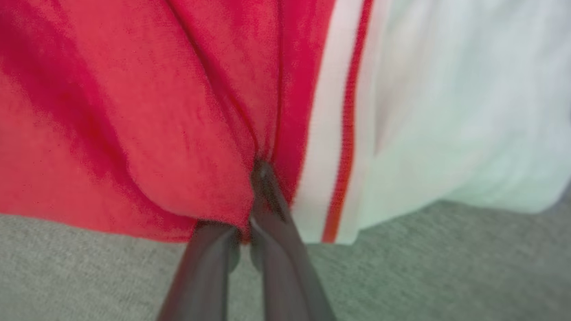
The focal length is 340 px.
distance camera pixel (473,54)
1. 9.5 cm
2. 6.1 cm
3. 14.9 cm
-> 1
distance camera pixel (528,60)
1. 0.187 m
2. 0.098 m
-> 2
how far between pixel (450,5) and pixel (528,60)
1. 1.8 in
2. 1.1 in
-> 2
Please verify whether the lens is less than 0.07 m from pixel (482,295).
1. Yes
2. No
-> 2
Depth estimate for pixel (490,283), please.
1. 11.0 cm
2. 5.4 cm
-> 1
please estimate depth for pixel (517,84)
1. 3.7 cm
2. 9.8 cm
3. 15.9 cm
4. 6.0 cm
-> 2
